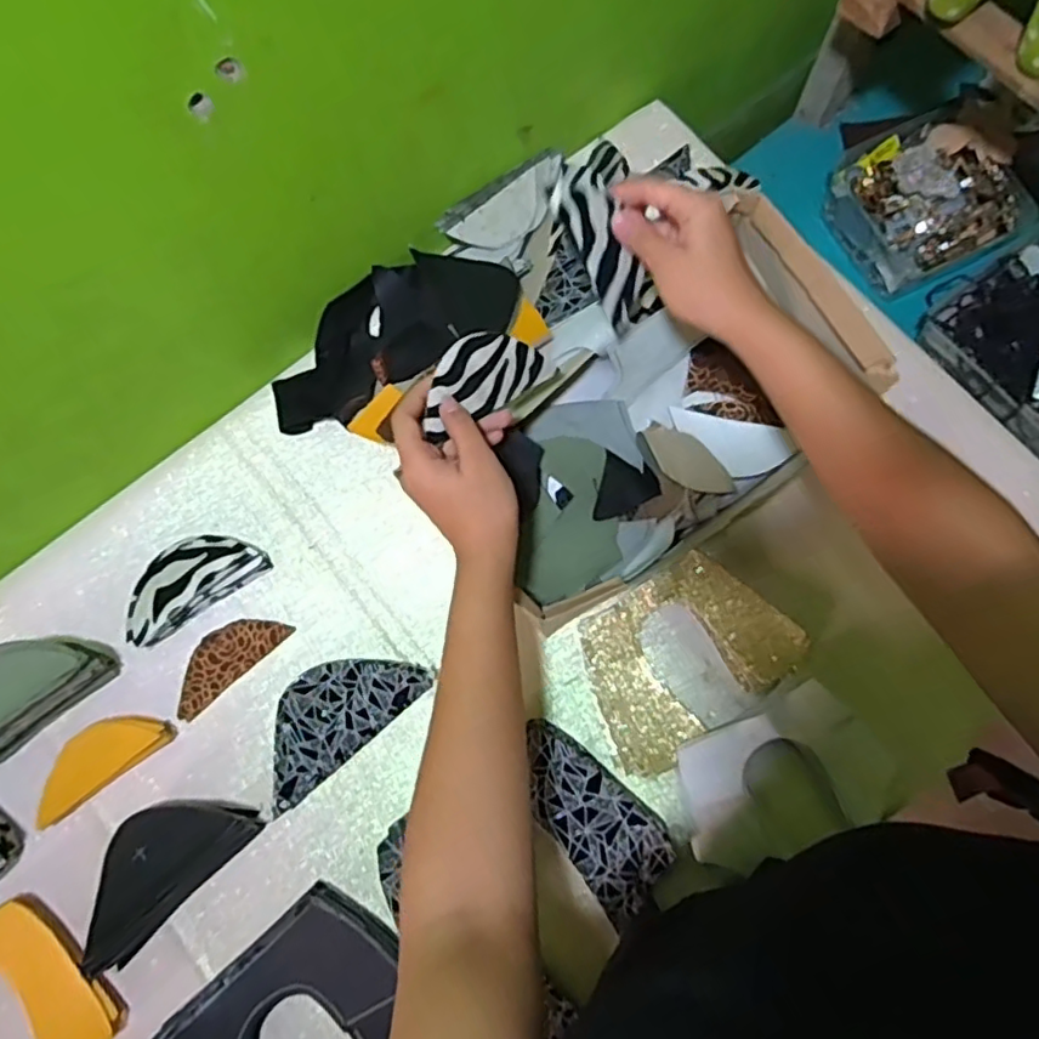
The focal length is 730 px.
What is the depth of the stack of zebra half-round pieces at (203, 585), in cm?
59.8
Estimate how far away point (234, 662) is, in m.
0.594
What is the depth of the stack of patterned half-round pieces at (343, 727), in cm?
57.7
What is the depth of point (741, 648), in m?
0.574
